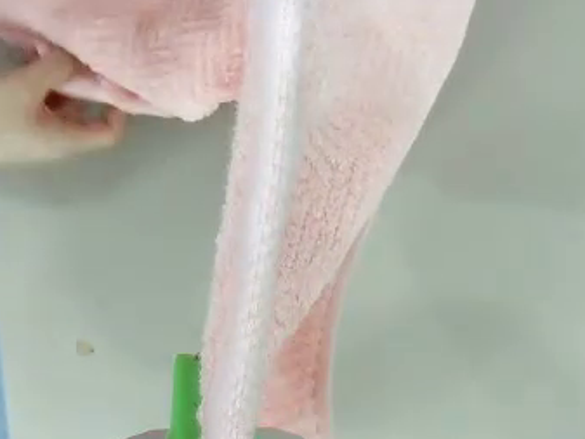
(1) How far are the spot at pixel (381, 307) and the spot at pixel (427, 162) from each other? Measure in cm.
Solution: 12.5
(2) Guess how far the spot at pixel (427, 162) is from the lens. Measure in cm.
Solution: 47.4
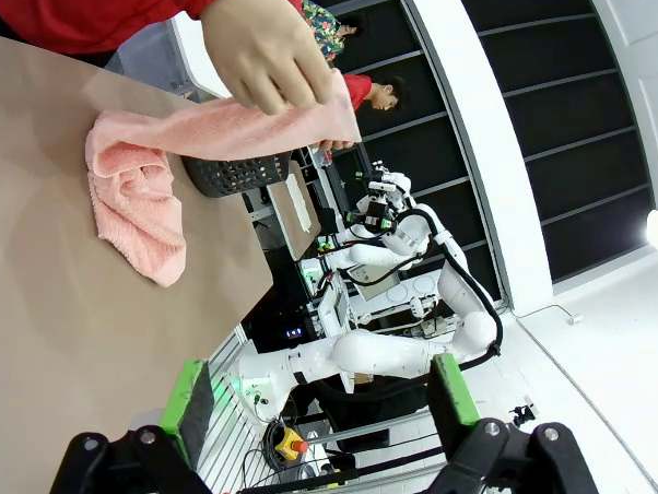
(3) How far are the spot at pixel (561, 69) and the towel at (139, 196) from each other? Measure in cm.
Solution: 441.1
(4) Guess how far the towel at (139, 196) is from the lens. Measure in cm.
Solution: 56.9
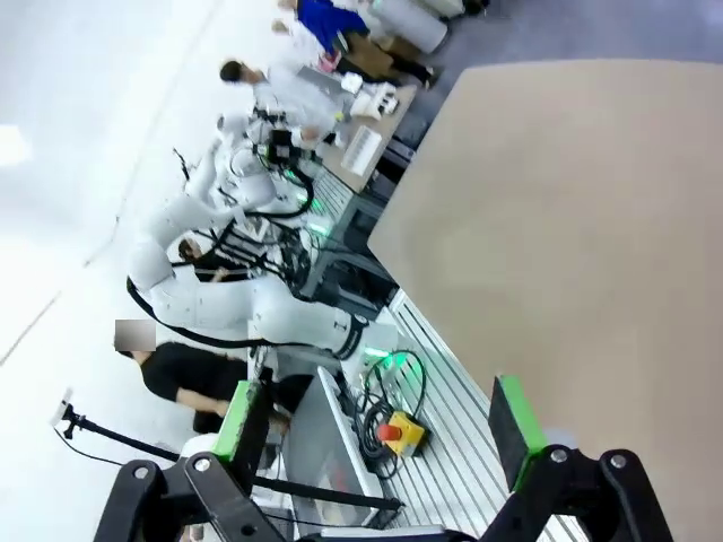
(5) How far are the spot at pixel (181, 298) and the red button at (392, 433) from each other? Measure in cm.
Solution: 55.2
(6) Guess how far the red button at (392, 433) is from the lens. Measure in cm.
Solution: 83.1
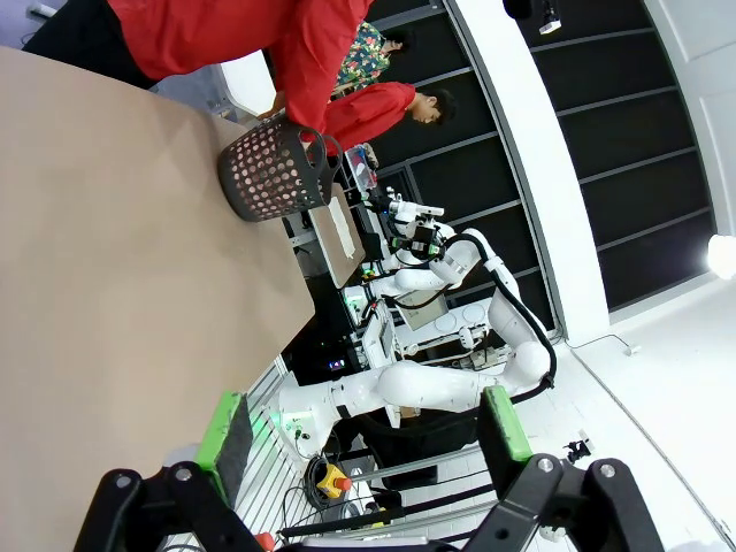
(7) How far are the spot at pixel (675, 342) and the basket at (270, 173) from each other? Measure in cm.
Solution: 372.6
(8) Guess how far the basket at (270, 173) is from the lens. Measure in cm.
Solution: 83.2
